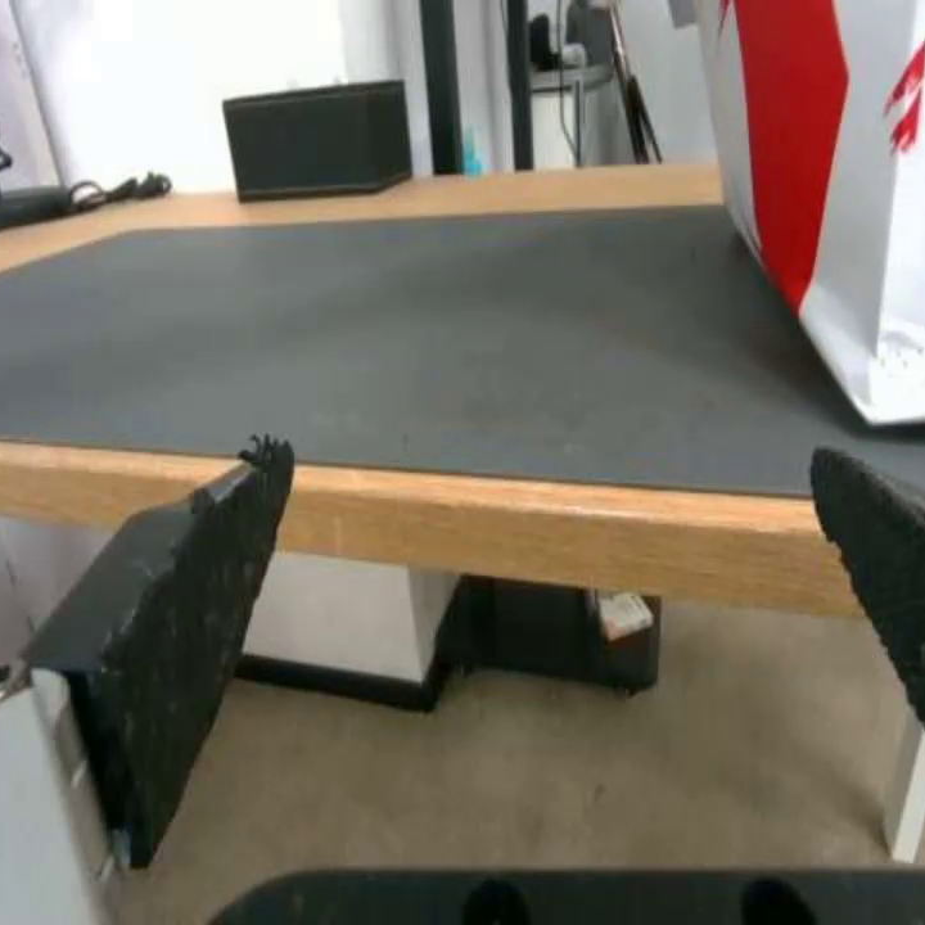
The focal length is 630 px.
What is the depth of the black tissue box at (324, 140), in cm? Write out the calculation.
Actual size ≈ 22.8 cm
Opposite edges: (232, 151), (408, 132)
Size in pixels = √((408 - 232)² + (151 - 132)²) = 177 px
Depth = focal length · actual size / size in pixels = 630 · 22.8 / 177 = 81.2 cm
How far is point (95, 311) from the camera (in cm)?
47.2
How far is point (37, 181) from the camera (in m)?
1.004
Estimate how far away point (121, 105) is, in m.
0.970
